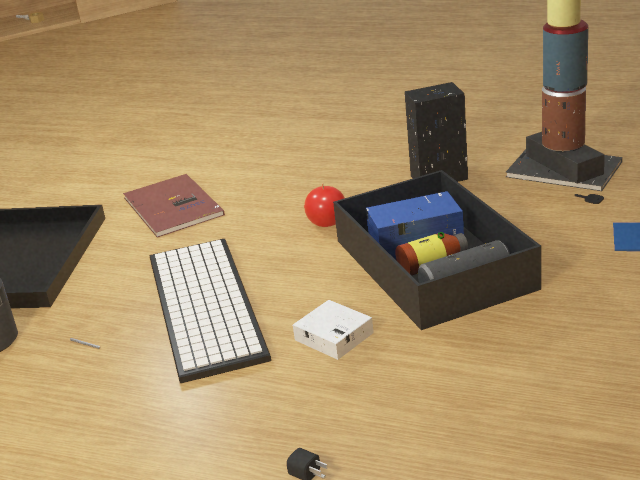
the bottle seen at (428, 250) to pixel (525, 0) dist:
4.5 ft
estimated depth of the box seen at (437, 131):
5.8 ft
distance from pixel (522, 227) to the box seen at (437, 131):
0.8 ft
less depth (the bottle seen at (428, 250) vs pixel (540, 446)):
pixel (540, 446)
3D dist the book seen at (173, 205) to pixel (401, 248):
1.6 ft
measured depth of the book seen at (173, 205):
6.1 ft
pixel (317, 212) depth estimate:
5.6 ft
